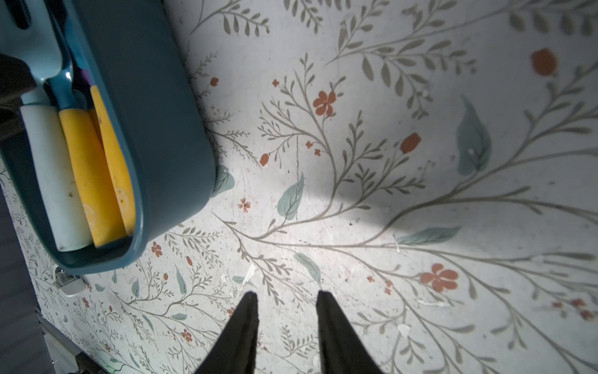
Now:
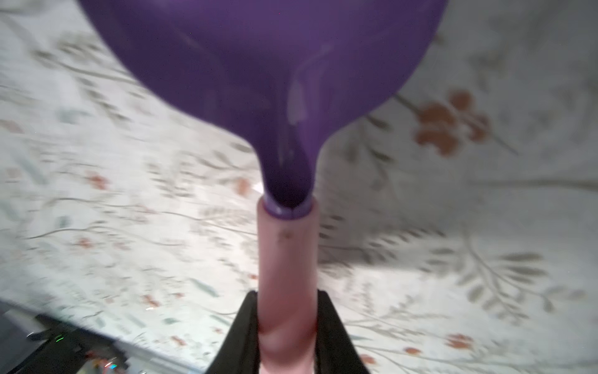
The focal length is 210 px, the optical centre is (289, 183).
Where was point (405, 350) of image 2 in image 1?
out of view
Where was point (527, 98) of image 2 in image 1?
out of view
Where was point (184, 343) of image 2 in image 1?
out of view
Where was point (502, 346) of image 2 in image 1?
out of view
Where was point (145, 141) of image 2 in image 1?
[290, 316]
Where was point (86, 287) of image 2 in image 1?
[157, 358]
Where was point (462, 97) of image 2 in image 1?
out of view
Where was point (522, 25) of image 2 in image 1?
out of view
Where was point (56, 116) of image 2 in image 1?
[230, 274]
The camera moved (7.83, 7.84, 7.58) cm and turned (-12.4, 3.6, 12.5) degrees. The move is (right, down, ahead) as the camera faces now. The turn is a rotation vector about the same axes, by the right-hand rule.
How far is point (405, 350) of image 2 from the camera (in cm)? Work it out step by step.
Same point in image 1: out of view, so can't triangulate
Depth by eye: about 12.5 cm
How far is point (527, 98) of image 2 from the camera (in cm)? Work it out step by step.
Same point in image 1: out of view, so can't triangulate
Depth by eye: about 5.7 cm
